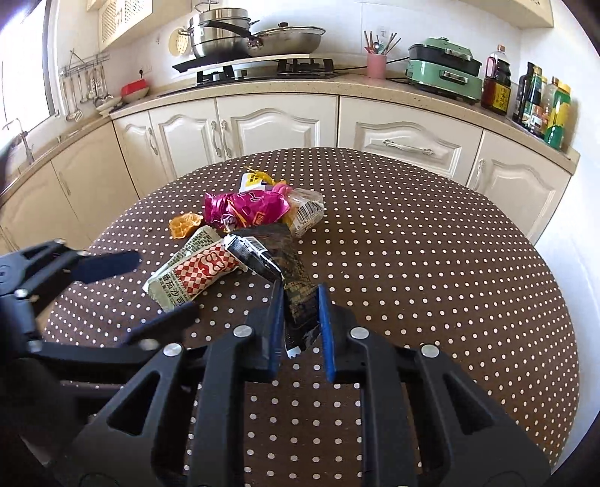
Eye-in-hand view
Measured from the camera, the spot at pixel (233, 172) sits behind the round desk seen at (431, 285) by 13.8 centimeters.
Measured from the camera, the spot at pixel (490, 170) sits behind the spot at pixel (309, 315) by 35.9 centimeters.
Measured from the camera, the spot at pixel (410, 95) sits behind the spot at pixel (334, 211) by 22.4 centimeters.
Measured from the camera, the spot at pixel (106, 174) sits behind the spot at pixel (474, 105) by 40.6 centimeters.
The distance of the round desk seen at (431, 285) from the spot at pixel (309, 315) is about 10.8 centimeters.
The spot at pixel (233, 172) and the spot at pixel (106, 174) are 118.7 centimeters apart.
Measured point to point, the spot at pixel (410, 95) and the spot at pixel (334, 211) are 45.1 centimeters apart.
